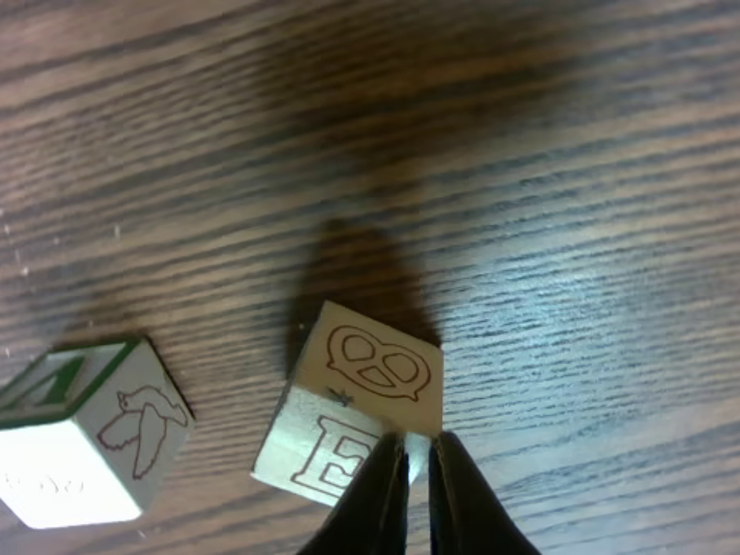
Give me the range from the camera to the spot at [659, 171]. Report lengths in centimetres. The camera is 9.2 centimetres from the spot at [659, 171].
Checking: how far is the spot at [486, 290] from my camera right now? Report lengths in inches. Close to 4.3 inches.
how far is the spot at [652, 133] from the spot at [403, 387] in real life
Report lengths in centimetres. I get 6.9 centimetres.
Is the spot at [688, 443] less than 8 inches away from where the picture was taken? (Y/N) Y
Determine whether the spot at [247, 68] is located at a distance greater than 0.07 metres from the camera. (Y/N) Y
